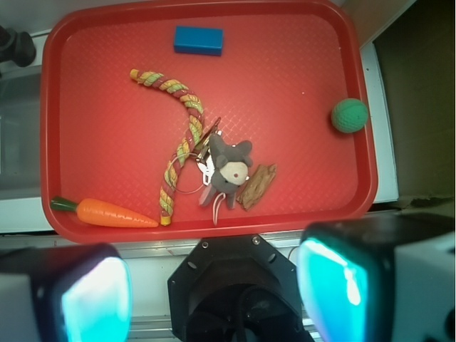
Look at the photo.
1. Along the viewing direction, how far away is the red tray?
0.313 m.
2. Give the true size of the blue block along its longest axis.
0.064 m.
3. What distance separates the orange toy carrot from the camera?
0.282 m.
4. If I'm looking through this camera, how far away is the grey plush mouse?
0.274 m.
